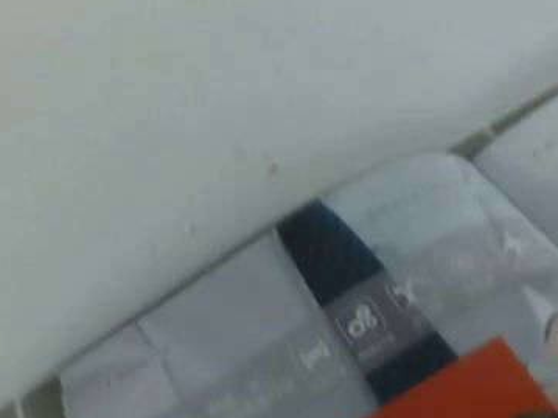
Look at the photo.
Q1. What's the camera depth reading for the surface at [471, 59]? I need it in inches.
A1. Approx. 15.0 in.

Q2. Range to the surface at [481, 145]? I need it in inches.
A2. Approx. 16.5 in.

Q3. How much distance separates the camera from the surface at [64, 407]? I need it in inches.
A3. Approx. 15.8 in.

